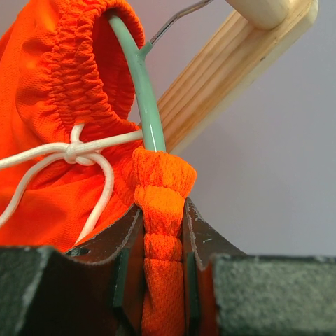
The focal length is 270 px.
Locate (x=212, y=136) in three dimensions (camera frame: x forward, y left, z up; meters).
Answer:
(0.391, -0.065, 0.046)

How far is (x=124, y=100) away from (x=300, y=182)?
296 mm

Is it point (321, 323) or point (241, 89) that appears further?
point (241, 89)

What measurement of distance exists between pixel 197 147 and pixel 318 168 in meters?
0.176

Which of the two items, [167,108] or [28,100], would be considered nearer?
[28,100]

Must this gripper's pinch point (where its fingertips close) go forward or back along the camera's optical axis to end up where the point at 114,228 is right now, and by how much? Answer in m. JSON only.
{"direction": "back", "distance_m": 0.053}

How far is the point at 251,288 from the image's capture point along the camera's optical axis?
30 millimetres

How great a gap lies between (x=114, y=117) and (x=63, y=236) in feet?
0.303

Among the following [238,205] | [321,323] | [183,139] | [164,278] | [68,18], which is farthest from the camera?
[238,205]

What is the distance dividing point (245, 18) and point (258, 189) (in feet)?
0.941

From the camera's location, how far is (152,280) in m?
0.107

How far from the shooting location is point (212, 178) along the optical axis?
0.431 m

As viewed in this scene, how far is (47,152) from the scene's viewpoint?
19.9 centimetres

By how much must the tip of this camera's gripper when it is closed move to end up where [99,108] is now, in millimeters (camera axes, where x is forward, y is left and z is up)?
(50, 50, 62)

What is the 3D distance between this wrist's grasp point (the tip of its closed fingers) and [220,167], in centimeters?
28.0

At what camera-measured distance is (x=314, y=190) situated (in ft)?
1.315

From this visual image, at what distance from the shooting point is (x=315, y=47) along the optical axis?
0.309 meters

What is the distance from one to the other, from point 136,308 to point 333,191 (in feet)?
1.312

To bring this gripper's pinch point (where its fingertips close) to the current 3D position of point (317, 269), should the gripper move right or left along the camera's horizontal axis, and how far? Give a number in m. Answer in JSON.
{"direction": "right", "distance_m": 0.018}

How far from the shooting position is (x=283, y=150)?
14.91 inches

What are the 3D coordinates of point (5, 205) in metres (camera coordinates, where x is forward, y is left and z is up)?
(0.227, 0.133, -0.031)

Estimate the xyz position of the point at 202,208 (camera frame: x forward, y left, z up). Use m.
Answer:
(0.470, -0.060, -0.069)

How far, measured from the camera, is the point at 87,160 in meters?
0.197

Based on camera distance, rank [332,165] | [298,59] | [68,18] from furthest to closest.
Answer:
[332,165] → [298,59] → [68,18]

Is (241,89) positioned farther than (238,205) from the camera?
No

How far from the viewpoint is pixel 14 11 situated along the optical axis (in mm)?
324
